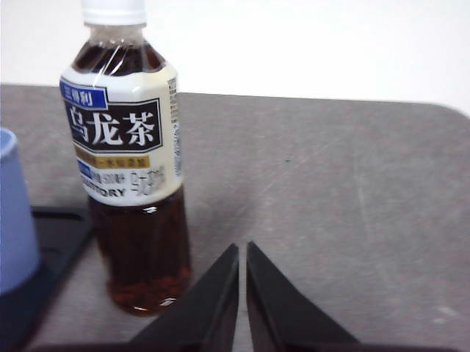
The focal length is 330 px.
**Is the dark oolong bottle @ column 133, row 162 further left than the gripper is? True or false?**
true

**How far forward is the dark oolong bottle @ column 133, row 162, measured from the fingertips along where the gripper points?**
0.083 m

